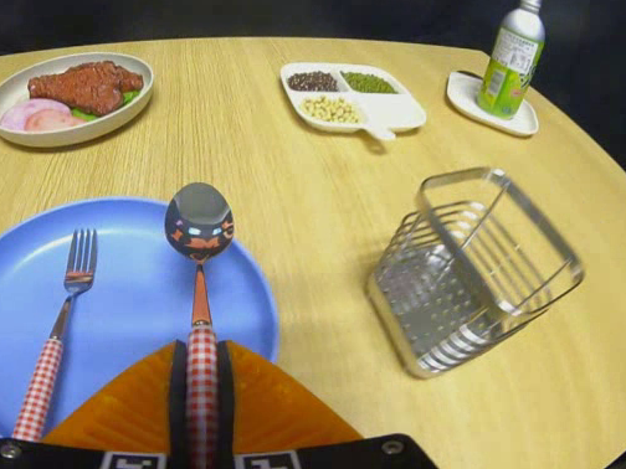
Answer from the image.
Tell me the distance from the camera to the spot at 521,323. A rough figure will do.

0.18 meters

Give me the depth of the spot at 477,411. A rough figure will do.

0.22 meters

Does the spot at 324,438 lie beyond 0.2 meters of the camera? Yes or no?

no

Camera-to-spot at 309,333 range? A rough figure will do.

0.25 meters

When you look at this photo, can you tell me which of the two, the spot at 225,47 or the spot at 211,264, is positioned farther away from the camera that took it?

the spot at 225,47

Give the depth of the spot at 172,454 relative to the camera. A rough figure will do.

0.08 meters

